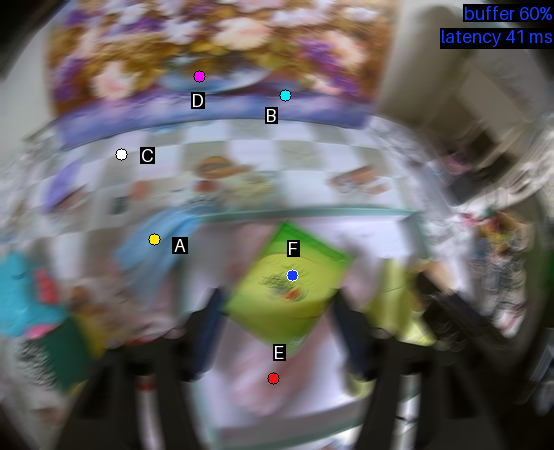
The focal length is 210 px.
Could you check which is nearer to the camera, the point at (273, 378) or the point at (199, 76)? The point at (273, 378)
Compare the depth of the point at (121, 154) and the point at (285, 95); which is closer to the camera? The point at (121, 154)
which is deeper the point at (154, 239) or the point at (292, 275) The point at (154, 239)
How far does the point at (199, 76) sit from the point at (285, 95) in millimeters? 137 mm
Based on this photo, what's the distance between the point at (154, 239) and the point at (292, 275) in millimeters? 110 mm
